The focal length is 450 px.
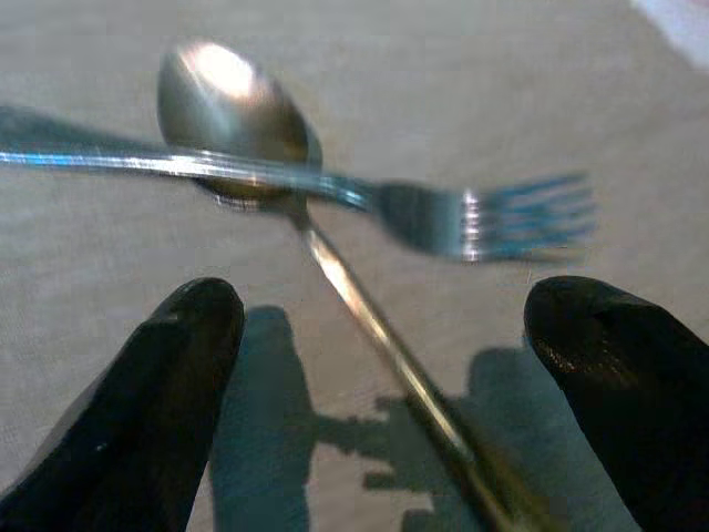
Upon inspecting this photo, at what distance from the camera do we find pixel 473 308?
129 mm

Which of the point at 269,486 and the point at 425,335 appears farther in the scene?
the point at 425,335

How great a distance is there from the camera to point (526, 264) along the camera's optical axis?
140 mm

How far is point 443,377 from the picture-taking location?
11.8cm

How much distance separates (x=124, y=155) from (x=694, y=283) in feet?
0.618

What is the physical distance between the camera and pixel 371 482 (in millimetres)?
103

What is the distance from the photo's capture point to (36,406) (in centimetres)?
9.9

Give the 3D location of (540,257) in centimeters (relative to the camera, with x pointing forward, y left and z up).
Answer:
(14.2, -5.9, 0.1)

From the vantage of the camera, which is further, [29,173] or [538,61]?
[538,61]

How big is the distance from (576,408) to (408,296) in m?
0.054

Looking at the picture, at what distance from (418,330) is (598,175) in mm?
100

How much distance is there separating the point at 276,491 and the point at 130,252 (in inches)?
2.84

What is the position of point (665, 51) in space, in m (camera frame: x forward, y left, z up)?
(0.218, -0.154, 0.103)

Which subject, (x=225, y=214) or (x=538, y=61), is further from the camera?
(x=538, y=61)

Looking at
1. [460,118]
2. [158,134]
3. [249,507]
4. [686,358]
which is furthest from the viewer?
[460,118]

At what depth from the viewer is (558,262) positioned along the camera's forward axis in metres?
0.142

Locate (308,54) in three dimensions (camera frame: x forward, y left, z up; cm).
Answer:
(17.1, 1.7, 7.9)

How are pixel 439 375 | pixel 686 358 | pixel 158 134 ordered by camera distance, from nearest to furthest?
pixel 686 358 < pixel 439 375 < pixel 158 134

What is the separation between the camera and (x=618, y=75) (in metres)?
0.202

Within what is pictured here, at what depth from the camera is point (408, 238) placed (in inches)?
5.38

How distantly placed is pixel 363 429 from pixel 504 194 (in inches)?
3.58

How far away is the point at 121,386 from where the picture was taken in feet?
0.205

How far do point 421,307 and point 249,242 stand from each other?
0.172 feet
